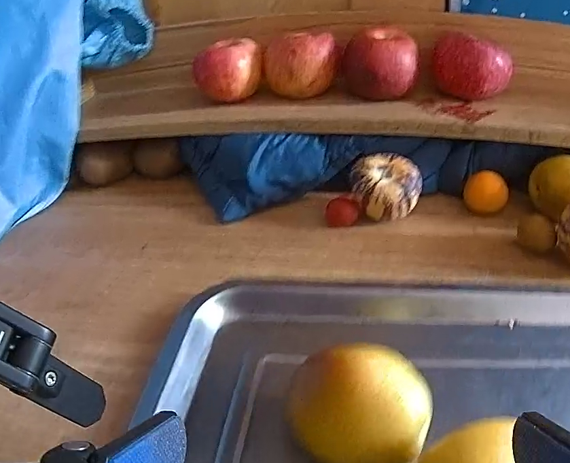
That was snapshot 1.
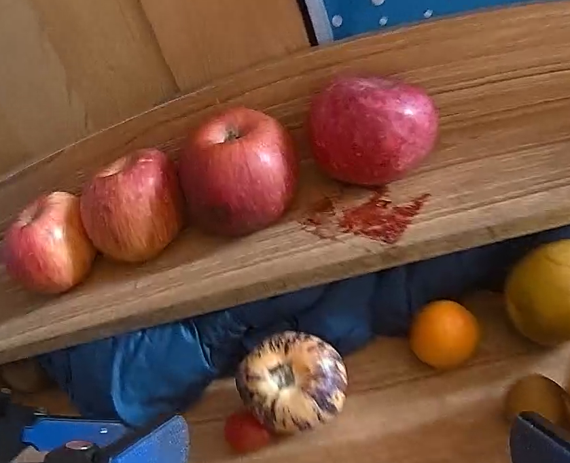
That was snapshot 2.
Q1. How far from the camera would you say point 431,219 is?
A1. 24.3 cm

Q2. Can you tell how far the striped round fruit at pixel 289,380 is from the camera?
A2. 22.9 cm

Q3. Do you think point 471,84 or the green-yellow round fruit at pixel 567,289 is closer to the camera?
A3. The green-yellow round fruit at pixel 567,289

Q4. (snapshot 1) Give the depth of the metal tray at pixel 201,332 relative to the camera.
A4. 29.1 cm

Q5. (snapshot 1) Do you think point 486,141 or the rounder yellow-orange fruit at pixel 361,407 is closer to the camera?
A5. The rounder yellow-orange fruit at pixel 361,407

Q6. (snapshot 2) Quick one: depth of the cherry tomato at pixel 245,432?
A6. 24.4 cm

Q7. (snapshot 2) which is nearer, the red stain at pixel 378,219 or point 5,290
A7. The red stain at pixel 378,219

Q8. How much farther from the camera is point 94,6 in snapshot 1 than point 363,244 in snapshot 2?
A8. 19.6 cm

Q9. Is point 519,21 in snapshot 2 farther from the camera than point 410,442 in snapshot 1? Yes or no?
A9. Yes

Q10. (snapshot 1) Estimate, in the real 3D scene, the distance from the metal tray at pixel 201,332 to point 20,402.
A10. 12.2 cm

